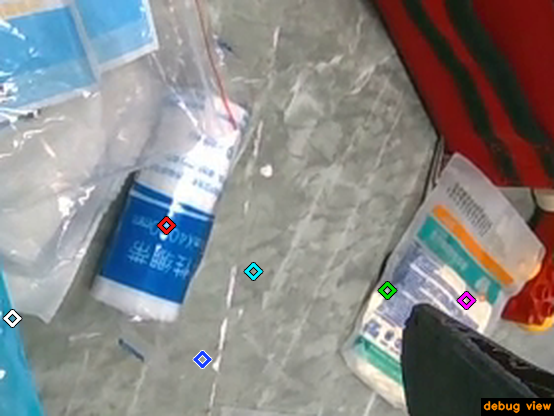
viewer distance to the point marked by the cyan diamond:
334mm
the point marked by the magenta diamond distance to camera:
435mm
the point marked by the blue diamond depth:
318mm
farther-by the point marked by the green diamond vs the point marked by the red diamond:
137mm
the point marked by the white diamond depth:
232mm
